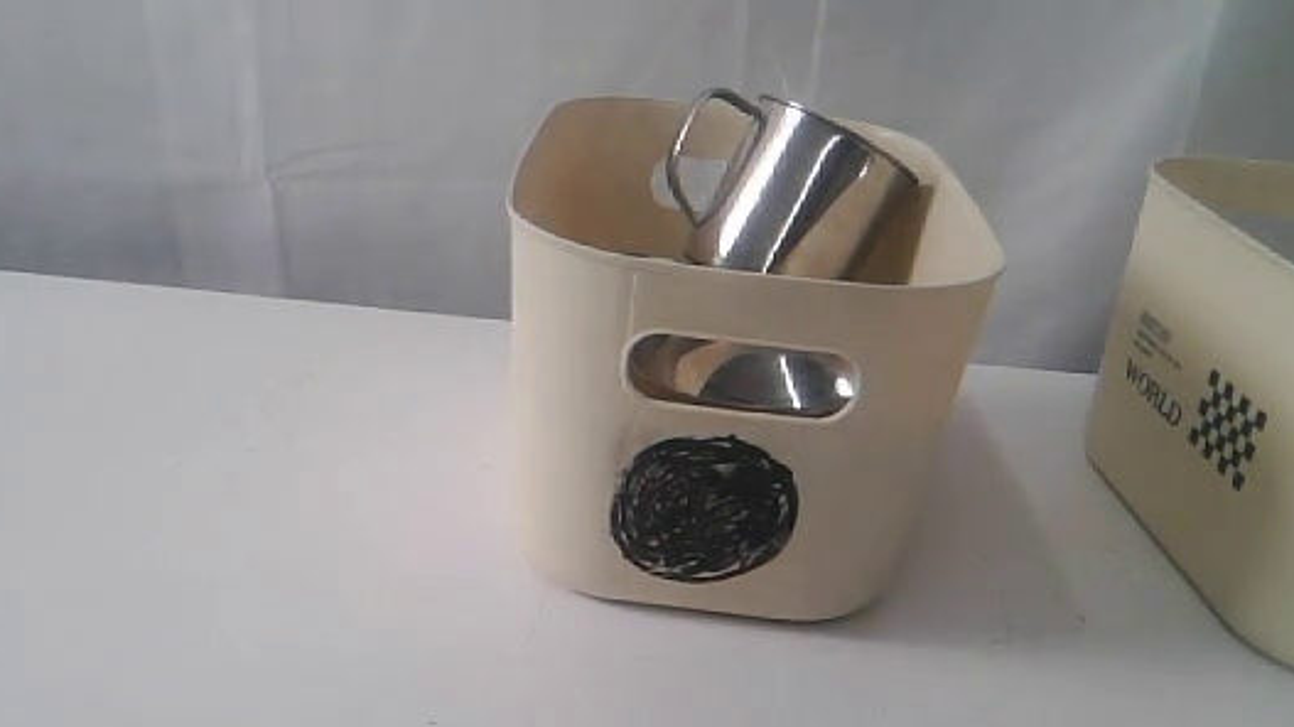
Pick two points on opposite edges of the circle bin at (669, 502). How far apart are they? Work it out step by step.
Real size ~ 15.7 cm
Edges: (513, 336), (957, 387)
Size in the image = sqrt((957 - 513)**2 + (387 - 336)**2) = 447 px
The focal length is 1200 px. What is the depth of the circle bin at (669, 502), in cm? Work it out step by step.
Depth = focal length * real size / size in the image = 1200 * 15.7 / 447 = 42.1 cm
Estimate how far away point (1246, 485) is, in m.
0.483
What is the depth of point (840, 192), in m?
0.523
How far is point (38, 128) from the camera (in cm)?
73.2
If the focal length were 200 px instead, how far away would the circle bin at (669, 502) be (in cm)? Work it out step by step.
Depth = focal length * real size / size in the image = 200 * 15.7 / 447 = 7.0 cm
